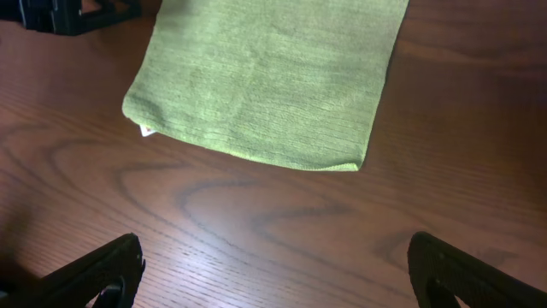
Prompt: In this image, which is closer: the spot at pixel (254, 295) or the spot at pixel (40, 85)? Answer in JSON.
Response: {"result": "spot at pixel (254, 295)"}

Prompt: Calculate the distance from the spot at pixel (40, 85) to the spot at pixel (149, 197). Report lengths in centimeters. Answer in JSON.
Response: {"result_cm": 23.9}

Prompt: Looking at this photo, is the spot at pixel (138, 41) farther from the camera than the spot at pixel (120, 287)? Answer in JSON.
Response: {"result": true}

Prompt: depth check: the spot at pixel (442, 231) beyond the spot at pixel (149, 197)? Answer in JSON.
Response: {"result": false}

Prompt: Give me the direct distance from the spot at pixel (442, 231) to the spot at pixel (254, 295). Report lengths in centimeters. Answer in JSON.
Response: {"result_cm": 21.0}

